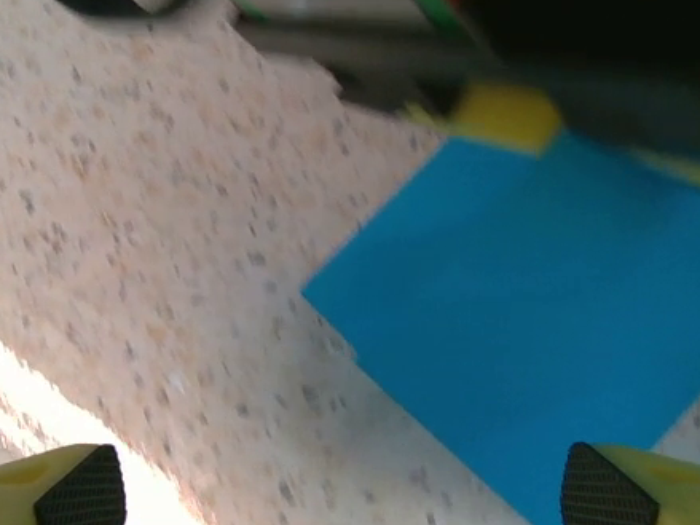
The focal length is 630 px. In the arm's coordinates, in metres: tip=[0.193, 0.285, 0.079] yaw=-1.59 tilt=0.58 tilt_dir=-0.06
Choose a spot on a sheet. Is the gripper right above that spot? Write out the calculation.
Sheet: at (571, 334)
Going straight down, the gripper lands at: (334, 407)
Error right in the image ≈ 0.064 m
Error up in the image ≈ 0.018 m
Image right, in the arm's axes = (cos(yaw), sin(yaw)) = (cos(-1.59), sin(-1.59)) = (-0.019, -1.000)
Image up, in the arm's axes = (-sin(yaw), cos(yaw)) = (1.000, -0.019)
Move = error right * image right + error up * image up = 0.064 * (-0.019, -1.000) + 0.018 * (1.000, -0.019) = (0.017, -0.064) m
Goal = tip + move = (0.193, 0.285) + (0.017, -0.064) = (0.210, 0.221) m
Length of the move = sqrt(0.017^2 + (-0.064)^2) = 0.066 m
Lined up (within 0.02 m)? 0.066 >= 0.02, so no
